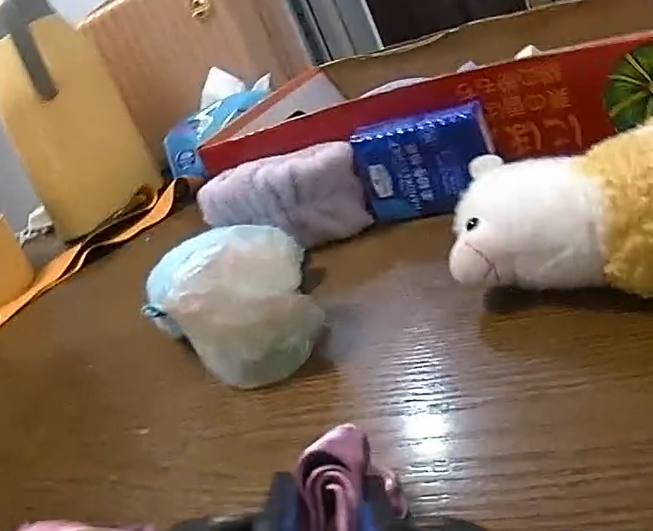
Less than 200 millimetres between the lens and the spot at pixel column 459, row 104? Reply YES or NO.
NO

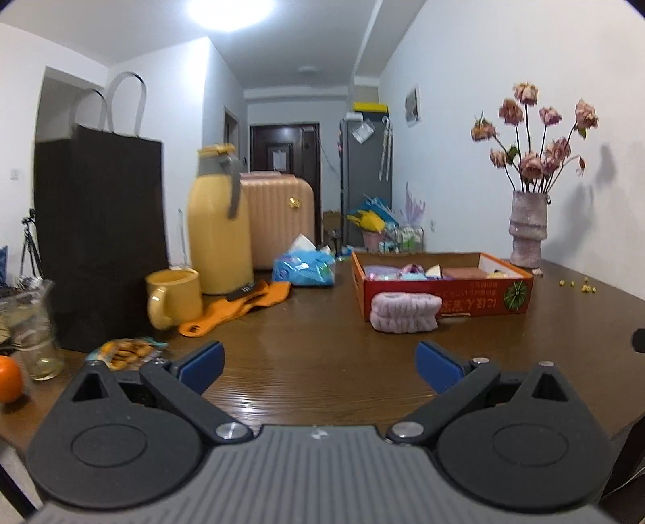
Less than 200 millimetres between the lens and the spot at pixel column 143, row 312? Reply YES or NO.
NO

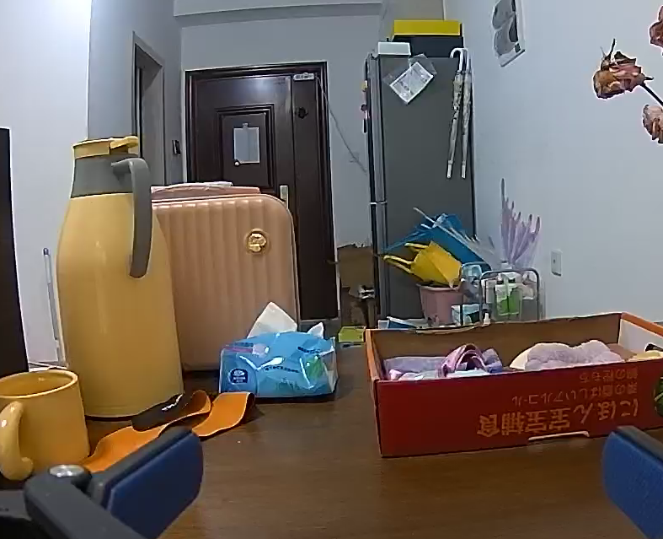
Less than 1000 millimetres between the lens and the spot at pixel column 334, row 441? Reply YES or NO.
YES

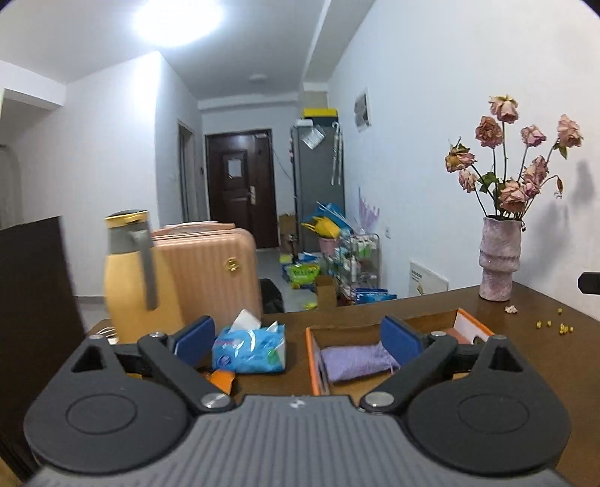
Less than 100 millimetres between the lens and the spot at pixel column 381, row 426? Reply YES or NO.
YES

